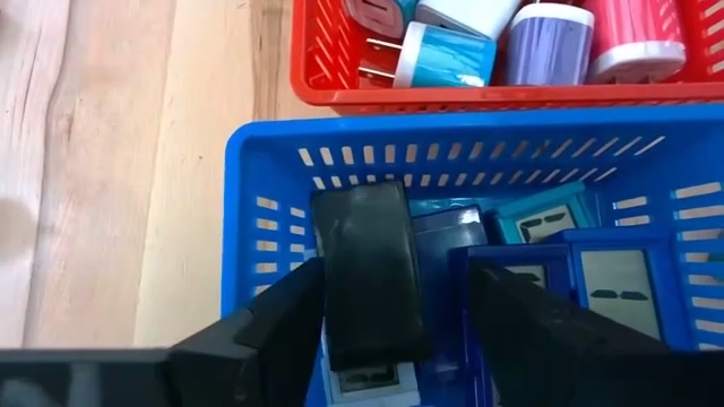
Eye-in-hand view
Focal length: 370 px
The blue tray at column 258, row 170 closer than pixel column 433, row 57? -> Yes.
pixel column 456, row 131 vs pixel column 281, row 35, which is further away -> Pixel column 281, row 35.
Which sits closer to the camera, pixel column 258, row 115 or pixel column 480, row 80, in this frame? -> Pixel column 480, row 80.
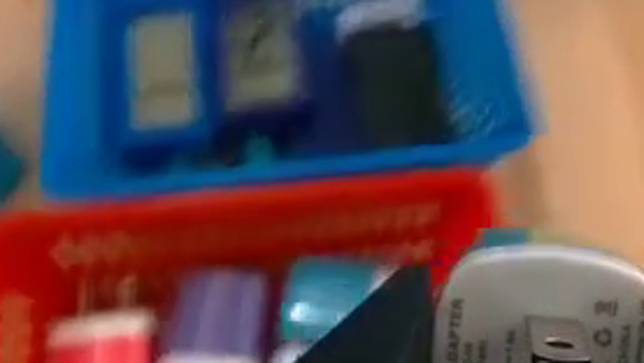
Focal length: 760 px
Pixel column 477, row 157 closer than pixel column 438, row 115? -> Yes.
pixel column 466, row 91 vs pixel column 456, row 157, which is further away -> Pixel column 466, row 91.
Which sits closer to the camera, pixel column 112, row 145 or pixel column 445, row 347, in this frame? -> Pixel column 445, row 347.
